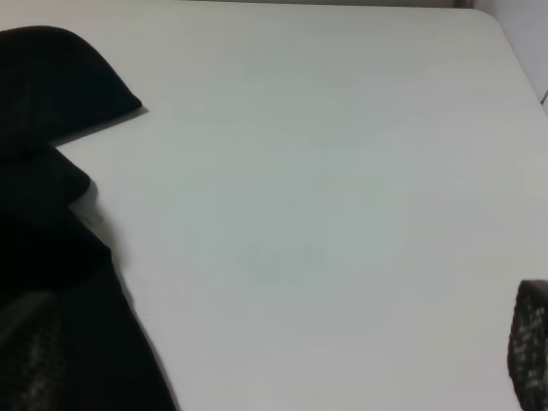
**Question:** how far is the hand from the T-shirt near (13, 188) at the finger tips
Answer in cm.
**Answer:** It's 39.1cm.

